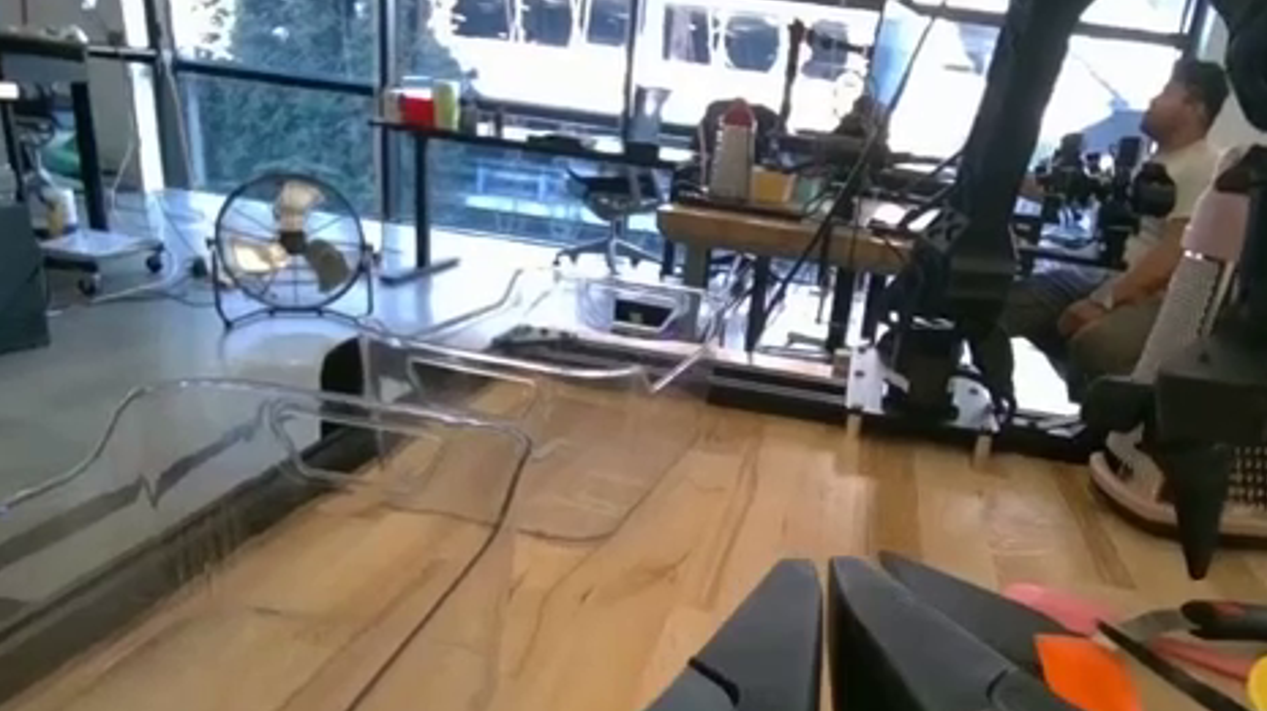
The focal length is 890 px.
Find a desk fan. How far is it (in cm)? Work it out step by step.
Location: (287, 232)
Edges: (212, 254), (364, 239)
Apparent span = sqrt((364 - 212)^2 + (254 - 239)^2) = 153 px
Actual span: about 66.2 cm
Distance from the camera = focal length * actual span / apparent span = 890 * 66.2 / 153 = 385.1 cm
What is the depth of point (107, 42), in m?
4.176
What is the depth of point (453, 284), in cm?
430.7
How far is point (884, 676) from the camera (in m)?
0.077
